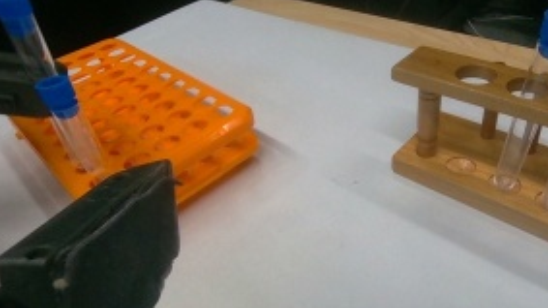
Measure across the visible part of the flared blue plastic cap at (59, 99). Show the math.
Real span ≈ 2.1 cm
Edge pixels: (49, 78), (68, 116)
Apparent span = √((68 − 49)² + (116 − 78)²) = 42 px
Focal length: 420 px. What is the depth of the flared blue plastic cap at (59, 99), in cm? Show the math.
Distance = focal length × real span ÷ apparent span = 420 × 2.1 ÷ 42 = 21.0 cm
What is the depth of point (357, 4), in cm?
164.4
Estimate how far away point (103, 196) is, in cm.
7.1
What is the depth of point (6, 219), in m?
0.312
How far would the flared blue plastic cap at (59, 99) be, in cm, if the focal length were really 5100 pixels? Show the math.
Distance = focal length × real span ÷ apparent span = 5100 × 2.1 ÷ 42 = 255.0 cm
